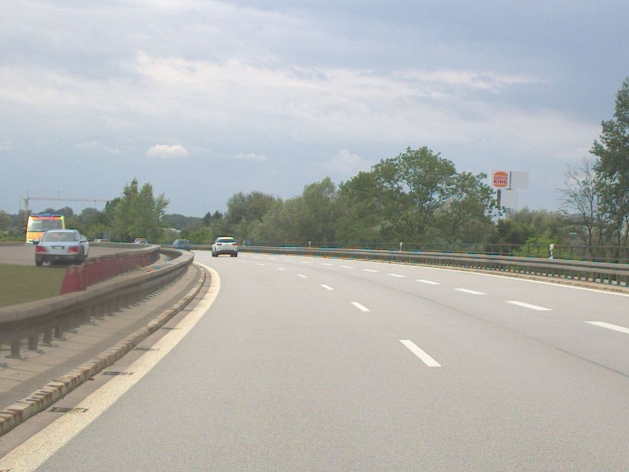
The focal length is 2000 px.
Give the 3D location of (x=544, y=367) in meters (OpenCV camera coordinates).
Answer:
(2.60, 1.47, 22.55)

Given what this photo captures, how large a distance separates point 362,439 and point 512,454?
4.64 ft

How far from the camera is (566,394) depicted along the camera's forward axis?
61.0 ft

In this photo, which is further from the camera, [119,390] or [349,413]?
[119,390]

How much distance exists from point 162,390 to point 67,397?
1.72m

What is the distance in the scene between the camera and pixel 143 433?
49.6 ft

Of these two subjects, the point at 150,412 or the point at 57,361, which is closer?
the point at 150,412

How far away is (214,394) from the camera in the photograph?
61.5 ft

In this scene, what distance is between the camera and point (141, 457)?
13.5 metres

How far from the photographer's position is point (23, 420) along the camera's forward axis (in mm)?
15316

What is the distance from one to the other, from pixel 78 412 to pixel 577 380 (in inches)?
225

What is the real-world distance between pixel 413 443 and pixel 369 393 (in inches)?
171

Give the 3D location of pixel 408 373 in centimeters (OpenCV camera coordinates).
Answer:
(101, 147, 2150)

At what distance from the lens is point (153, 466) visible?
513 inches

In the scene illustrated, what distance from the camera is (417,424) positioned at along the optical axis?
15.7m

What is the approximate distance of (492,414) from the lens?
54.8 ft

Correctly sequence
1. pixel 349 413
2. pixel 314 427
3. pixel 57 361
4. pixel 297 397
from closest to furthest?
pixel 314 427
pixel 349 413
pixel 297 397
pixel 57 361

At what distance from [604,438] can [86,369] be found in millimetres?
7592

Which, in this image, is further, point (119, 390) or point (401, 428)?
point (119, 390)

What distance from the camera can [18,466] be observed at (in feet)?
43.0

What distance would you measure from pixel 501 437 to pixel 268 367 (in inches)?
319

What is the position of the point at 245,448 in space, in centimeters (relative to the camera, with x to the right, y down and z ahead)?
(-49, 148, 1408)

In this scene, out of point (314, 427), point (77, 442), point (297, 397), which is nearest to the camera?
point (77, 442)
